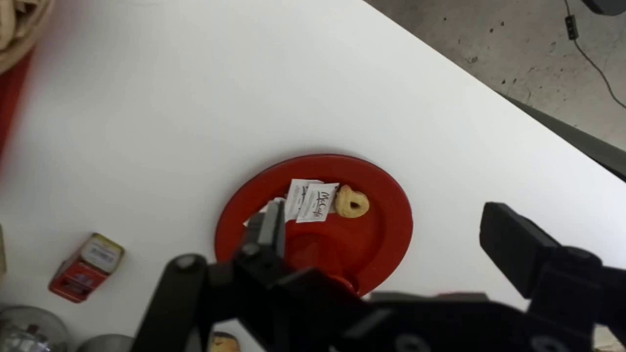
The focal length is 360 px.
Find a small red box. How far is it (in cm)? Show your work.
Position in the image: (85, 269)
Endpoints: (72, 255), (101, 284)
Size in pixels = √((101 - 72)² + (284 - 255)²) = 41 px
Real size ≈ 4.9 cm
Depth = focal length · real size / size in pixels = 360 · 4.9 / 41 = 43.0 cm
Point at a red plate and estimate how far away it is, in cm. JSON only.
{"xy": [398, 214], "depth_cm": 47.6}
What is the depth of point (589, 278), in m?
0.104
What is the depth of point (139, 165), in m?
0.405
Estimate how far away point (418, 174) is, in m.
0.459
